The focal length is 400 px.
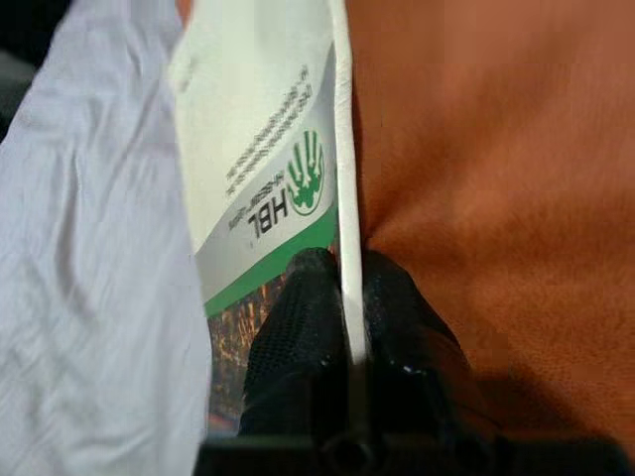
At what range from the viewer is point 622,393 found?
81 mm

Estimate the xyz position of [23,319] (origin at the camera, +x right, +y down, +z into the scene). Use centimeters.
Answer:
(-27.2, 7.8, 36.8)

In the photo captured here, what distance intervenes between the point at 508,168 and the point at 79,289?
0.36 m

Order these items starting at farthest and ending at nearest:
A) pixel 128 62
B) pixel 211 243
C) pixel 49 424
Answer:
pixel 128 62
pixel 49 424
pixel 211 243

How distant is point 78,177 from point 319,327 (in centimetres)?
43.2

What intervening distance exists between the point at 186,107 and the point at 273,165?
95 mm

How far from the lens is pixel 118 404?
0.928 feet

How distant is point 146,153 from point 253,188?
10.87 inches

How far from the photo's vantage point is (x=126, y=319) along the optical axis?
1.003ft

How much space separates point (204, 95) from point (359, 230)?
12.9 cm

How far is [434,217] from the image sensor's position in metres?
0.10

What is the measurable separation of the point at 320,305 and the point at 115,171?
0.38m

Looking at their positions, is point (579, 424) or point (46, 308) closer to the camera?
point (579, 424)

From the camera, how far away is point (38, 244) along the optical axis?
40.3 centimetres

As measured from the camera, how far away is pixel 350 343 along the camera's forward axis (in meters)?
0.07

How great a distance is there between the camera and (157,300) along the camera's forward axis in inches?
11.66

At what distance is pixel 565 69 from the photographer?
105 mm

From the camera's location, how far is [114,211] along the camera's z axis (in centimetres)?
36.0

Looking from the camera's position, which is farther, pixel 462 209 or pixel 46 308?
pixel 46 308

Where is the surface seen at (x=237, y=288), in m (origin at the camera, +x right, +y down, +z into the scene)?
(-0.029, 0.020, 0.147)

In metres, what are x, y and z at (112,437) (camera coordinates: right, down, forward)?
(-0.142, 0.141, 0.277)

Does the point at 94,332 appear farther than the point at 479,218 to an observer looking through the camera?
Yes

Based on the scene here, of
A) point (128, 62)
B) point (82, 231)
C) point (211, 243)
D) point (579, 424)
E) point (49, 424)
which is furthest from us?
point (128, 62)
